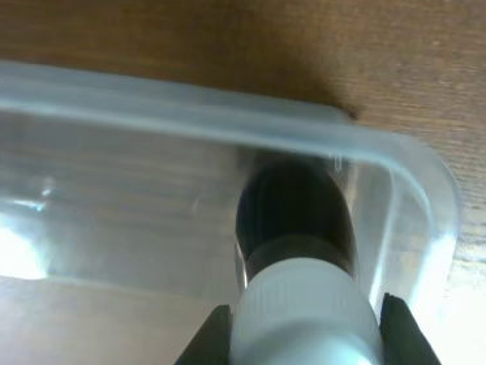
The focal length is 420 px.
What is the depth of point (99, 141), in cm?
20.4
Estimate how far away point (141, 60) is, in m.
0.191
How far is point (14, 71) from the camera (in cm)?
19.6
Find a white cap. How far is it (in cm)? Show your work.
Location: (306, 351)
Opposite edges: (232, 333), (378, 333)
Span in the image = 378 − 232 = 146 px
Physical span ≈ 2.6 cm
Distance from the camera = focal length × physical span / span in the image = 420 × 2.6 / 146 = 7.5 cm
